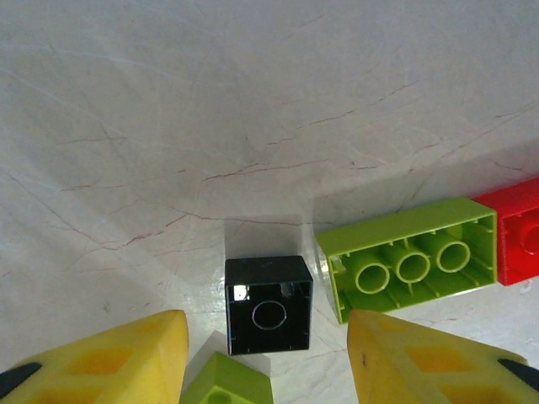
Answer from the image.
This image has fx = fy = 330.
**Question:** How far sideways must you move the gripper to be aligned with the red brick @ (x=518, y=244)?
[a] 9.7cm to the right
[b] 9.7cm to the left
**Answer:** a

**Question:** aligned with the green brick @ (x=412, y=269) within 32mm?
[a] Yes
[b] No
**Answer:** b

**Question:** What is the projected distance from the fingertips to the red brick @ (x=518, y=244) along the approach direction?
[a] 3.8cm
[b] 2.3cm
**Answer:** a

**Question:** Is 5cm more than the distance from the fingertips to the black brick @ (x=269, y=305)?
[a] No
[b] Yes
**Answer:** b

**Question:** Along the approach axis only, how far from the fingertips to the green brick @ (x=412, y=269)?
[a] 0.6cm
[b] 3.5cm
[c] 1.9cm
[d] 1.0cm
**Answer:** b

